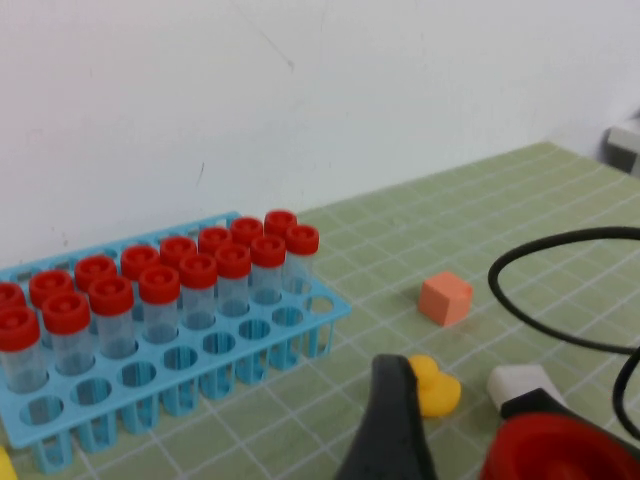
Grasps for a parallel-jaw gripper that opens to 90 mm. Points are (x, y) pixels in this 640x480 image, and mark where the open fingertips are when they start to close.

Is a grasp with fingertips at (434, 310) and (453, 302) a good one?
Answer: No

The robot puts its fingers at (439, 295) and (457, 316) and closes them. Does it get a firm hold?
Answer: No

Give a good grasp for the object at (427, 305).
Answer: [[407, 291], [480, 324]]

